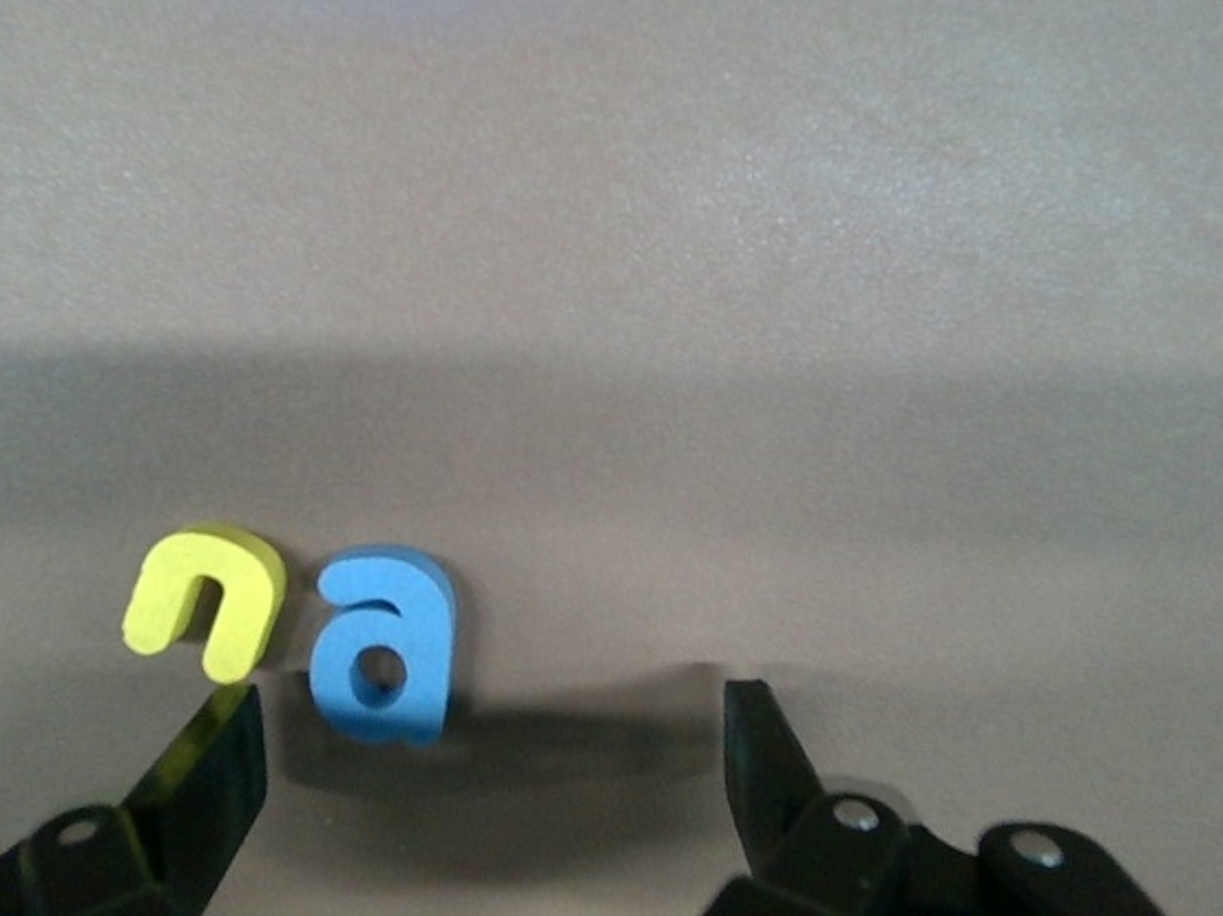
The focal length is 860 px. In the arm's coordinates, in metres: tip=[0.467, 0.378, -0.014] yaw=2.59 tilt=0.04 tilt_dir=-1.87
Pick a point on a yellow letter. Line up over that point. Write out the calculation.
Yellow letter: at (228, 556)
Spot straight below the gripper: (494, 700)
Offset right in the picture ≈ -0.043 m
Offset up in the picture ≈ 0.033 m
Picture right, in the arm's axes = (cos(yaw), sin(yaw)) = (cos(2.59), sin(2.59)) = (-0.852, 0.524)
Picture up, in the arm's axes = (-sin(yaw), cos(yaw)) = (-0.524, -0.852)
Move = offset right × picture right + offset up × picture up = -0.043 × (-0.852, 0.524) + 0.033 × (-0.524, -0.852) = (0.019, -0.051) m
New position = tip + move = (0.467, 0.378) + (0.019, -0.051) = (0.486, 0.327) m
Distance to move = √(0.019² + (-0.051)²) = 0.054 m
Lined up to begin with (within 0.02 m)? 0.054 ≥ 0.02, so no
